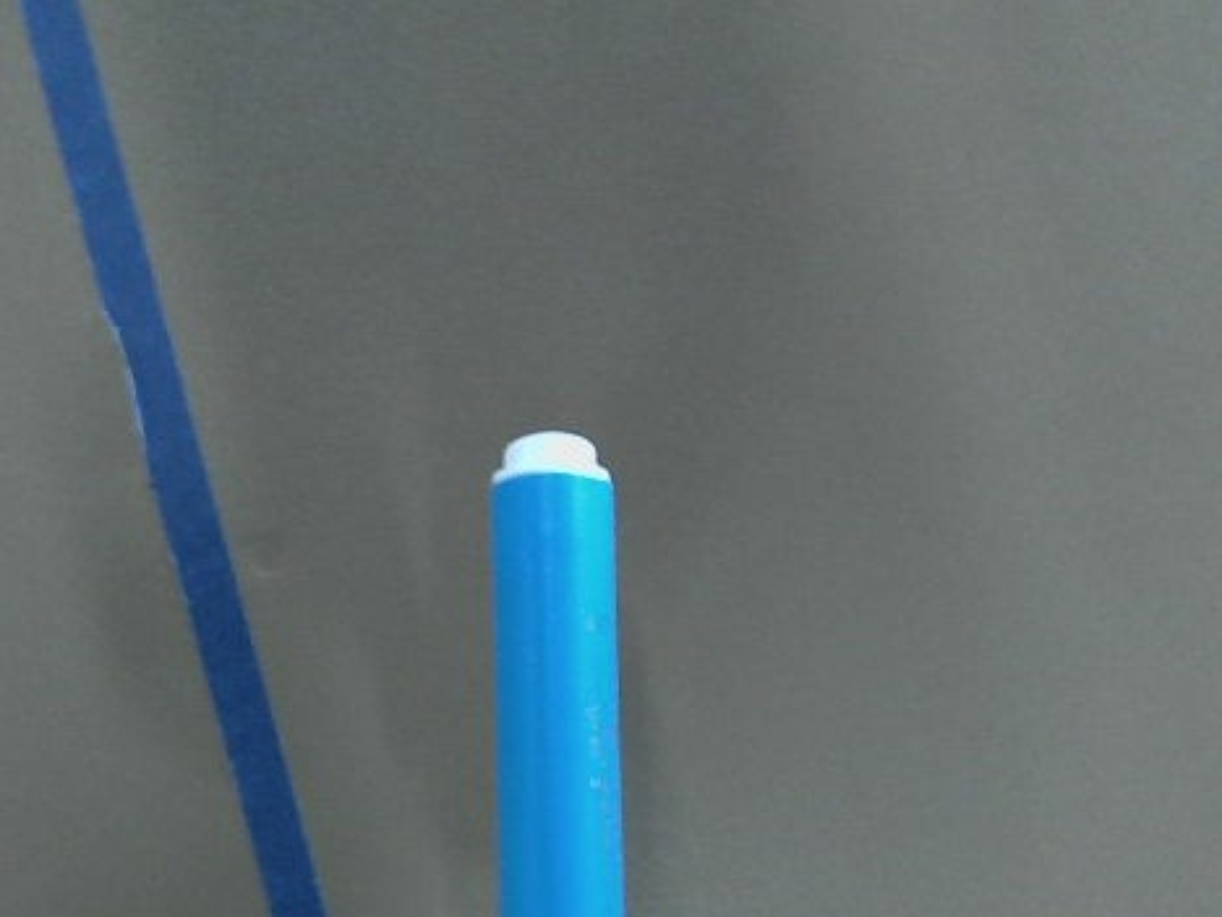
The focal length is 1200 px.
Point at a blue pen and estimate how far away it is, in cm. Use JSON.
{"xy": [554, 510], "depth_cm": 14.1}
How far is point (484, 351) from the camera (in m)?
0.227
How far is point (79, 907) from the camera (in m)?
0.237
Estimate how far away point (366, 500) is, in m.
0.230
